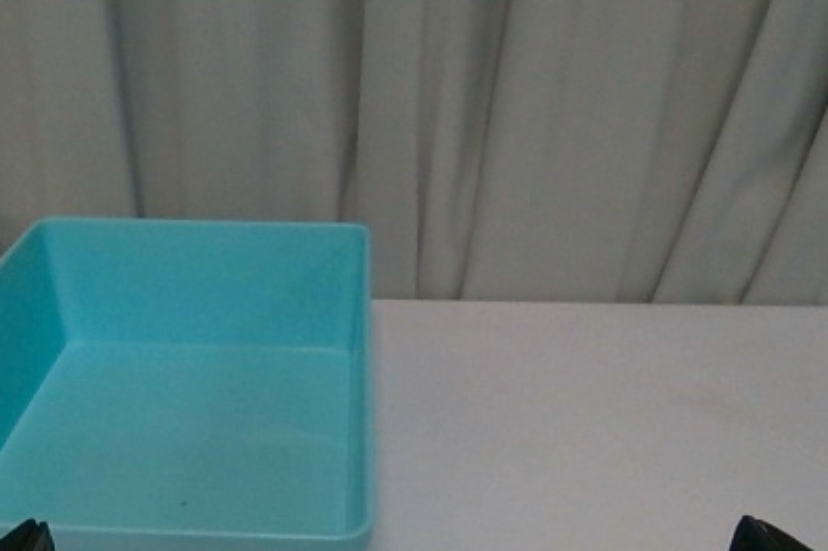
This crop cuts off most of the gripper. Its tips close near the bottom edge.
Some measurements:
forward gap from the jaw tips along the gripper's axis to the light blue bin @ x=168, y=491: 31.4 centimeters
the light blue bin lateral offset from jaws: 9.0 centimeters left
